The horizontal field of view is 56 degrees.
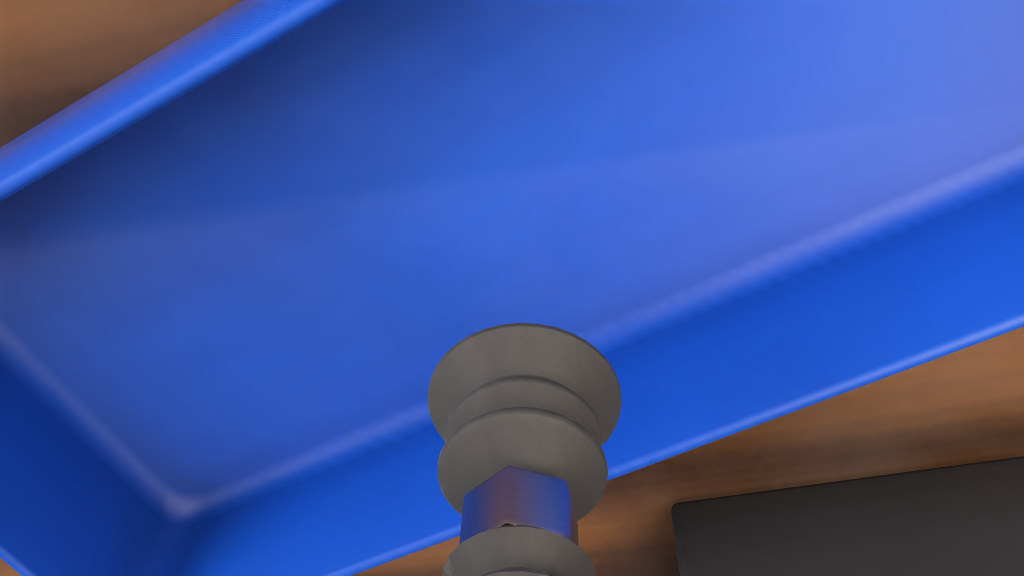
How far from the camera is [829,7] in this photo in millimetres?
167

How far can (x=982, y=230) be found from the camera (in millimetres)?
174

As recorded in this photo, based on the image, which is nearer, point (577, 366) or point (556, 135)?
point (577, 366)

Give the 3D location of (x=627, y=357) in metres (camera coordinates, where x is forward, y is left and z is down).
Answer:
(0.199, -0.024, 0.014)

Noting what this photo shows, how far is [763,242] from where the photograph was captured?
19.3 centimetres

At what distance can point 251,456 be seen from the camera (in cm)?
23.0

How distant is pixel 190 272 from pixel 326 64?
57 millimetres

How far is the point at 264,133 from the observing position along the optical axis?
0.184 meters

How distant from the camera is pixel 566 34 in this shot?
0.171m

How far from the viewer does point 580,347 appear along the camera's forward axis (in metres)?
0.118

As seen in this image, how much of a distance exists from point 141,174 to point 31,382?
62mm

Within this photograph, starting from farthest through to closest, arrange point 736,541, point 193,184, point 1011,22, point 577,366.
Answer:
point 736,541
point 193,184
point 1011,22
point 577,366

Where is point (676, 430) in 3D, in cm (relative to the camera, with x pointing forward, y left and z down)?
(17.4, -3.0, 2.6)

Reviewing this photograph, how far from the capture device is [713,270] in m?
0.197

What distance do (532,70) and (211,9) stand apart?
5.9 centimetres

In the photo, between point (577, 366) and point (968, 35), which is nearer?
point (577, 366)

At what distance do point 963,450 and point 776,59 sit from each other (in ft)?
0.366

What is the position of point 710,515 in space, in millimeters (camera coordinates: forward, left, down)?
(230, -48, 54)

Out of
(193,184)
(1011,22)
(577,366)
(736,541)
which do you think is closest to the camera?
(577,366)

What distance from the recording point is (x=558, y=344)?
0.117 m

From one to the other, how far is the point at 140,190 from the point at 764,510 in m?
0.156

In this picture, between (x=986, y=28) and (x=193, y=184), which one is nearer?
(x=986, y=28)
